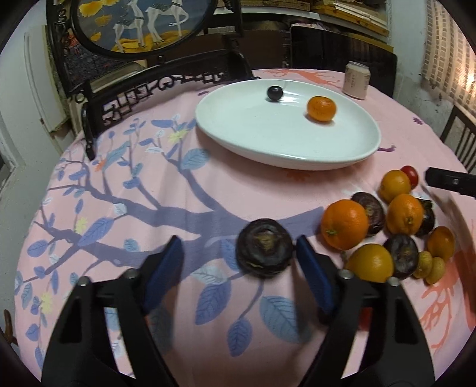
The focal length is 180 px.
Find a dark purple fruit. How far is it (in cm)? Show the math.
Location: (264, 251)
Opposite edges: (236, 238), (292, 257)
Size in the image = √((292 - 236)² + (257 - 238)²) = 59 px
Real size ≈ 3.9 cm
Distance from the camera = focal length × real size / size in the image = 180 × 3.9 / 59 = 11.9 cm
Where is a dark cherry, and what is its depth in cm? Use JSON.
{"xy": [275, 93], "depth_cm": 27.3}
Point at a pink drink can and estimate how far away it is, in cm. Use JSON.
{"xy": [356, 80], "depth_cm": 30.5}
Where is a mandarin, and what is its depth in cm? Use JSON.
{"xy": [321, 108], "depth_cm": 21.8}
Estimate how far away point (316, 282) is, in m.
0.08
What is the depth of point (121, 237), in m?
0.14
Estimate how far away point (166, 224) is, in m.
0.15
